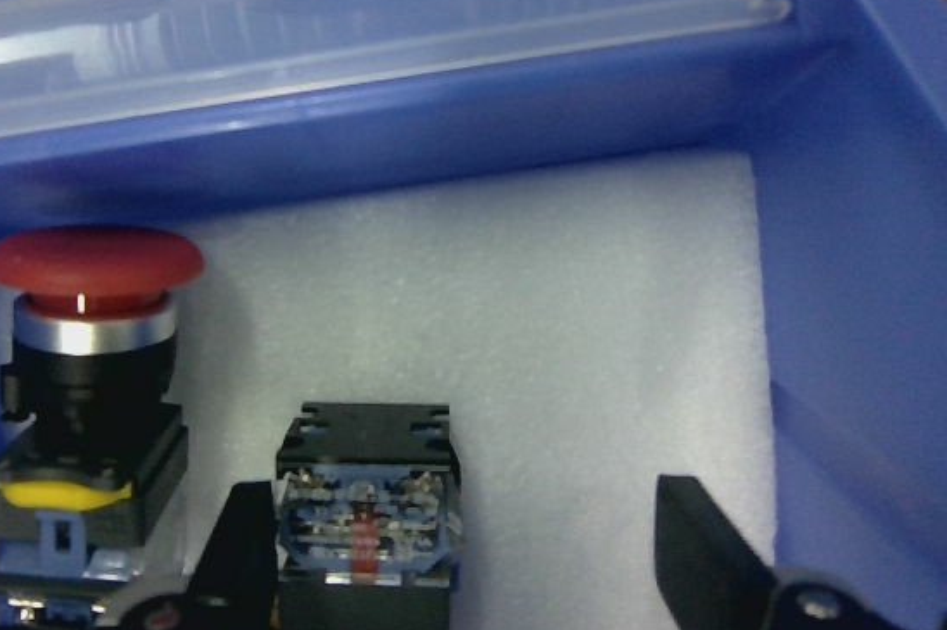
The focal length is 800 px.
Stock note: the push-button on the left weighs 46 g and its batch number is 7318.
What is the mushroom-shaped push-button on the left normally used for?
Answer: It is normally pressed to stop a machine, often in an emergency.
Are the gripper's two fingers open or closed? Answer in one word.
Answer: Open
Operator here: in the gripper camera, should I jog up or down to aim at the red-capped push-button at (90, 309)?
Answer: up
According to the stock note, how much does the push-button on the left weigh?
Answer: 46 g
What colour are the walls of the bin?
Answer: The walls of the bin are blue.
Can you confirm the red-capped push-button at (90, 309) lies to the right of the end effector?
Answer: no
